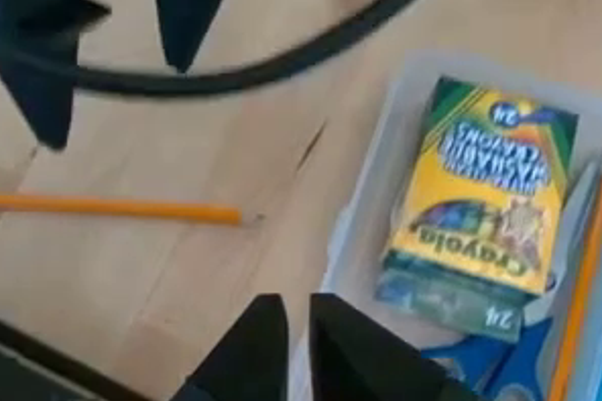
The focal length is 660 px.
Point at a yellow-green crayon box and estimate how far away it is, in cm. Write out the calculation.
Location: (480, 190)
Opposite edges: (450, 325), (514, 94)
Span in pixels = sqrt((514 - 450)**2 + (325 - 94)**2) = 240 px
True span ~ 12.0 cm
Distance = focal length * true span / span in pixels = 660 * 12.0 / 240 = 33.0 cm
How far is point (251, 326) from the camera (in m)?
0.093
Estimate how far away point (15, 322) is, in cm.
34.9
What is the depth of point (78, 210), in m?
0.361
